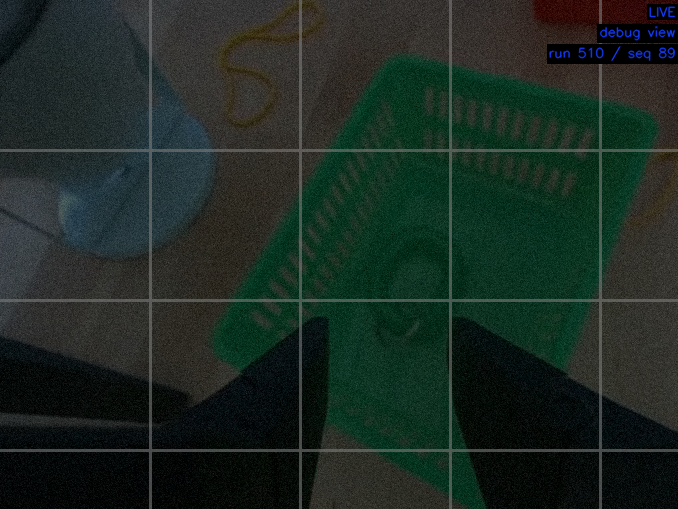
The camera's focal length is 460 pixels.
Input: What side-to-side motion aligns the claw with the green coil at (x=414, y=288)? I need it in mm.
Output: right 22 mm
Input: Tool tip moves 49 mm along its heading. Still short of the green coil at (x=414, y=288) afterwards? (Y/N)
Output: Y
